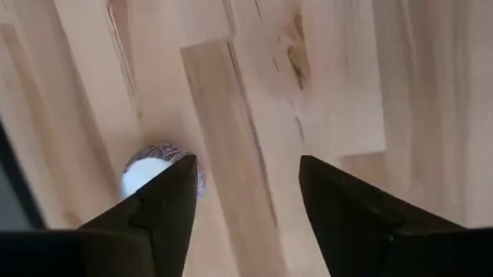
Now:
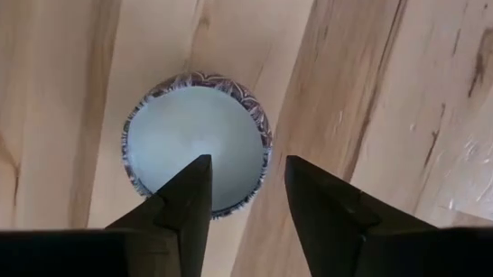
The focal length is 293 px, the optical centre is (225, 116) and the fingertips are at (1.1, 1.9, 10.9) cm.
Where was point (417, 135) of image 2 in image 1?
[287, 124]
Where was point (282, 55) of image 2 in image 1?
[187, 114]
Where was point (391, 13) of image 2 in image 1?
[231, 67]
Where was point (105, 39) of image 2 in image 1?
[95, 136]
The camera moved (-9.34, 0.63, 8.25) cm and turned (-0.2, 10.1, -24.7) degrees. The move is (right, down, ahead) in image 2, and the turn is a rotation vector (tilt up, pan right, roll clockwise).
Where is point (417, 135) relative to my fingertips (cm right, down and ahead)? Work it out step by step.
Match in image 1: (287, 124)
Lens distortion: small
Corrected for the turn = (287, 124) rotated by (0.2, -10.1, 24.7) degrees = (227, 137)
Disparity in x = 227 - 417 = -190 px
Pixels from centre = 227 - 225 = 2 px
Depth = (focal length * move right - pixels from centre * move ahead) / disparity = (293 * (-9.34) - 2 * 8.25) / (-190) = (-2736.62 - 16.5) / (-190) = -2753.12 / (-190) = 14.5 cm
Right of the camera = (x - centre x) * depth / focal length = (417 - 225) * 14.5 / 293 = 9.5 cm
Down from the camera = (y - centre y) * depth / focal length = (135 - 116) * 14.5 / 293 = 0.9 cm
Offset = (right, down, depth) - fingertips = (9.5, 0.9, 14.5) - (1.1, 1.9, 10.9) = (8.4, -1.0, 3.6) cm
Between the fingers? no
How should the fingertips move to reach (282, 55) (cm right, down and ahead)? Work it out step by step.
Match in image 1: (187, 114)
Lens distortion: small
Corrected for the turn = (187, 114) rotated by (0.2, -10.1, 24.7) degrees = (139, 85)
Disparity in x = 139 - 282 = -143 px
Pixels from centre = 139 - 225 = -86 px
Depth = (focal length * move right - pixels from centre * move ahead) / disparity = (293 * (-9.34) - (-86) * 8.25) / (-143) = (-2736.62 - (-709.5)) / (-143) = -2027.12 / (-143) = 14.2 cm
Right of the camera = (x - centre x) * depth / focal length = (282 - 225) * 14.2 / 293 = 2.8 cm
Down from the camera = (y - centre y) * depth / focal length = (55 - 116) * 14.2 / 293 = -3.0 cm
Offset = (right, down, depth) - fingertips = (2.8, -3.0, 14.2) - (1.1, 1.9, 10.9) = (1.7, -4.9, 3.3) cm
Between the fingers? no
